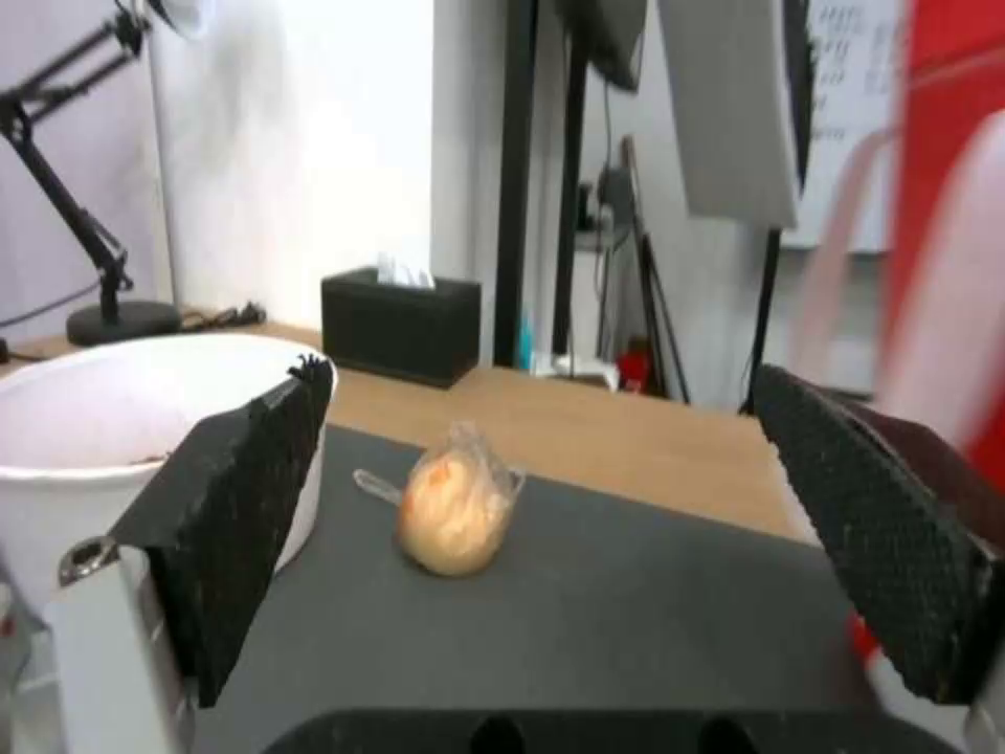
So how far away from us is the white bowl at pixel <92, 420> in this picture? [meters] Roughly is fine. 0.41 m.
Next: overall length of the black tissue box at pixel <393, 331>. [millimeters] 225 mm.
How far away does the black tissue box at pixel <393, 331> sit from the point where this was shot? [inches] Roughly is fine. 28 in.
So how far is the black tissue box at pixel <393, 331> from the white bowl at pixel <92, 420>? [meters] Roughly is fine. 0.35 m.
